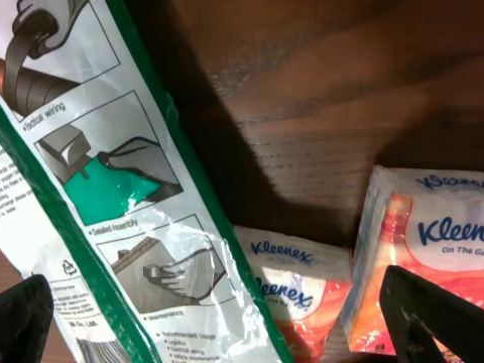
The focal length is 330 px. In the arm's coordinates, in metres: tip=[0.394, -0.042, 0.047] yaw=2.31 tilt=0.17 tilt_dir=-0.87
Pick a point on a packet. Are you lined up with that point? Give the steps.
Packet: at (448, 222)
Going straight down, the gripper lands at: (222, 243)
Error right in the image ≈ 0.071 m
Error up in the image ≈ 0.017 m
Image right, in the arm's axes = (cos(yaw), sin(yaw)) = (cos(2.31), sin(2.31)) = (-0.674, 0.739)
Image up, in the arm's axes = (-sin(yaw), cos(yaw)) = (-0.739, -0.674)
Move = error right · image right + error up · image up = 0.071 · (-0.674, 0.739) + 0.017 · (-0.739, -0.674) = (-0.060, 0.041) m
Target = tip + move = (0.394, -0.042) + (-0.060, 0.041) = (0.334, -0.001) m
Length of the move = √((-0.060)² + 0.041²) = 0.073 m
Lined up (within 0.02 m)? 0.073 ≥ 0.02, so no
